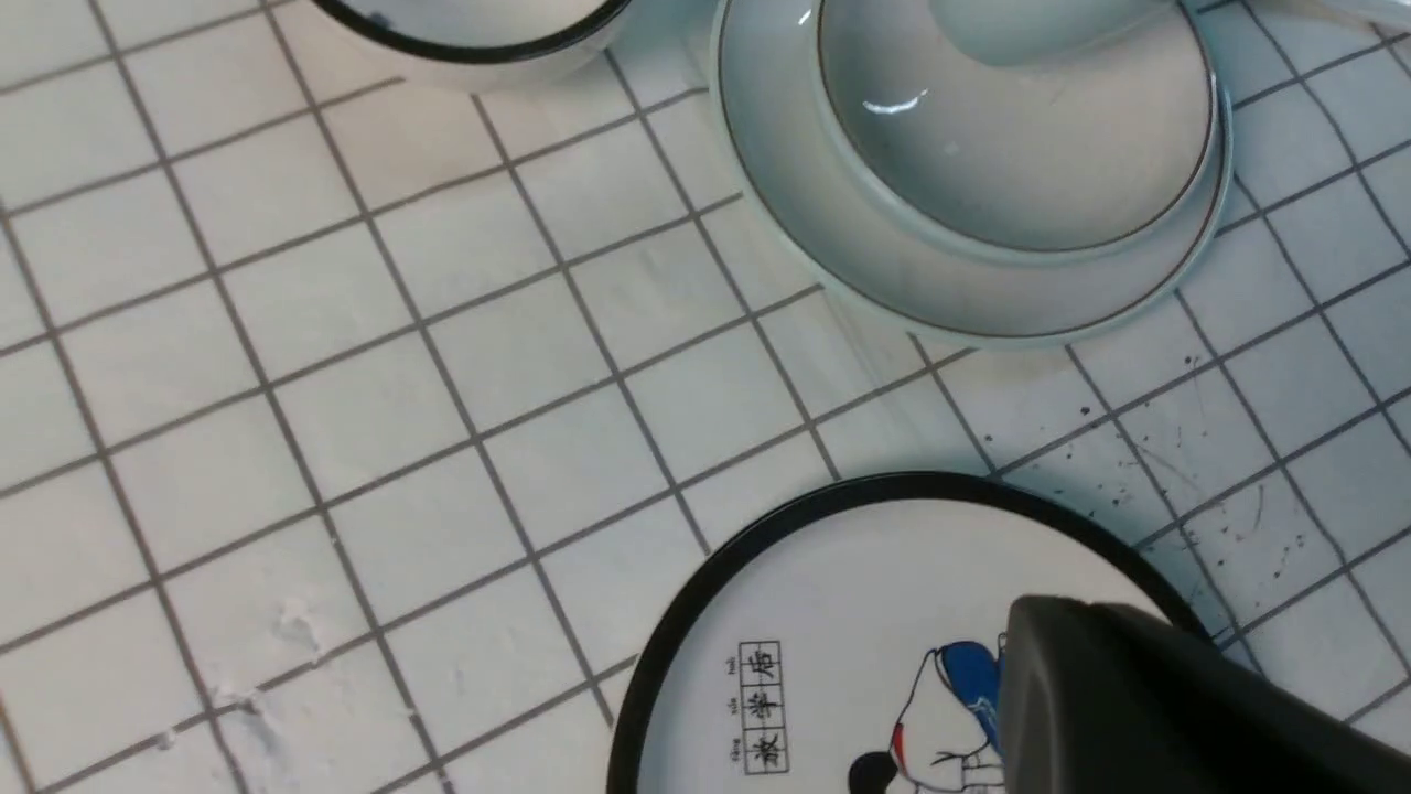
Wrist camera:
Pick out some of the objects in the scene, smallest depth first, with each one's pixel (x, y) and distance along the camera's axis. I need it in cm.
- white plate with black rim: [849, 639]; 29.5 cm
- white plate with black rim: [762, 79]; 32.7 cm
- white bowl with black rim: [1084, 156]; 33.3 cm

